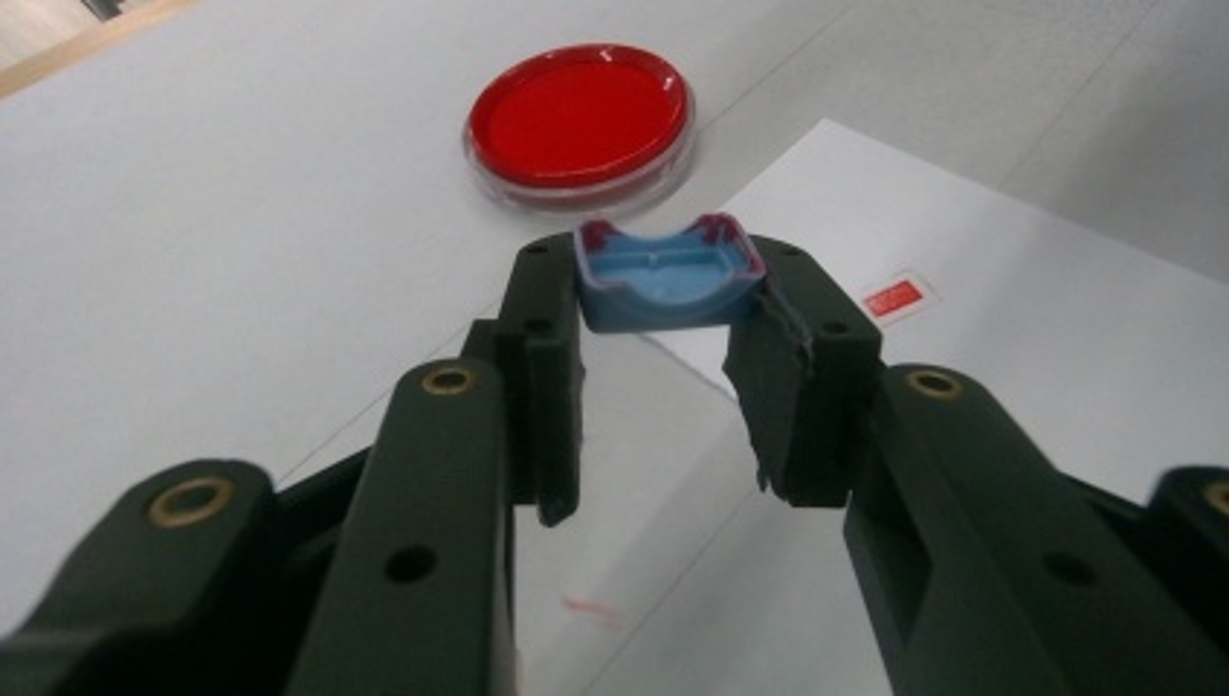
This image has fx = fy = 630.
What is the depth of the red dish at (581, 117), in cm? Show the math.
True span ≈ 7.5 cm
Opposite edges: (471, 151), (690, 96)
Span in the image = √((690 − 471)² + (151 − 96)²) = 226 px
Distance = focal length × true span ÷ span in the image = 630 × 7.5 ÷ 226 = 20.9 cm
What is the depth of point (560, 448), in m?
0.076
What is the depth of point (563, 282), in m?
0.080
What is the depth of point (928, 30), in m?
0.240
